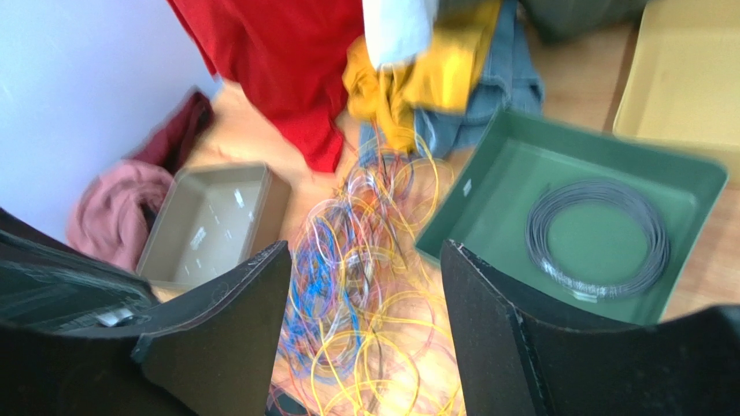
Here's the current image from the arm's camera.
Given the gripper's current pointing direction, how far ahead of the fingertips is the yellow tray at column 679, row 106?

24.7 cm

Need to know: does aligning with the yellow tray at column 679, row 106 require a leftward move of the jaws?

No

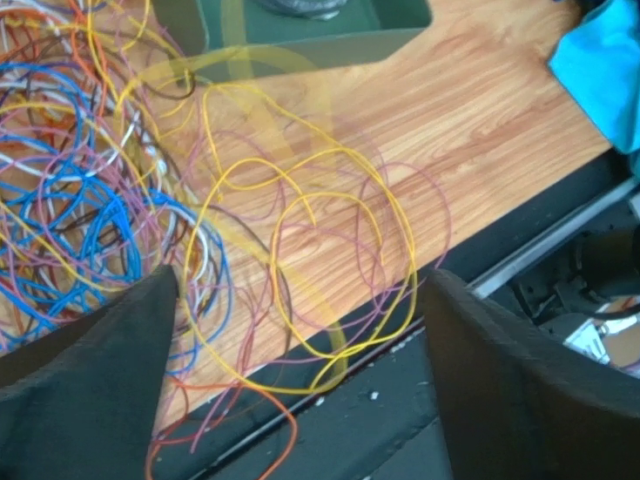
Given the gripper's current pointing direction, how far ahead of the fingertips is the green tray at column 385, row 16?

35.5 cm

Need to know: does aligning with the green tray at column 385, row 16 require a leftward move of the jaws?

No

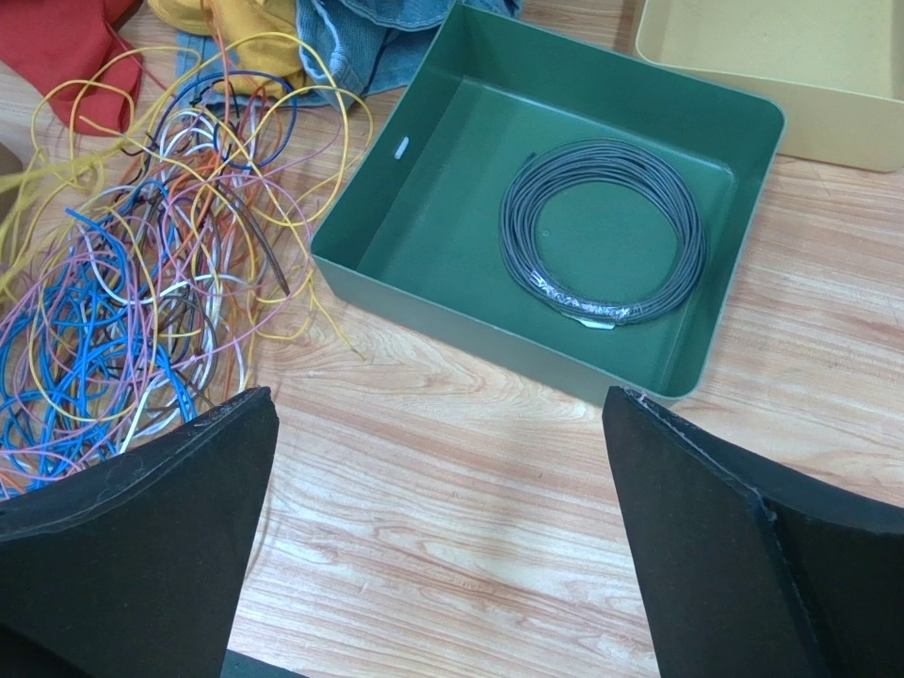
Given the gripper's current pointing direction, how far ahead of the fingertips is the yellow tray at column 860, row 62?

31.7 cm

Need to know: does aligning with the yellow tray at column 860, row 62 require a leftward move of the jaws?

No

